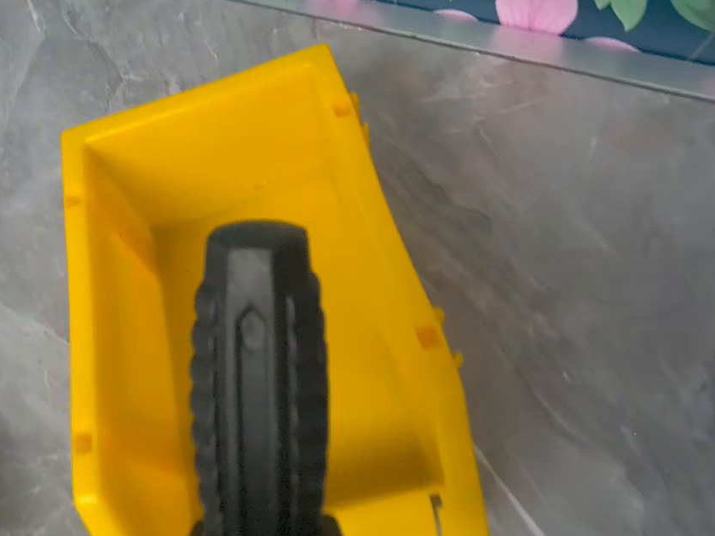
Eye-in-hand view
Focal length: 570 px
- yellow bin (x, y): (111,302)
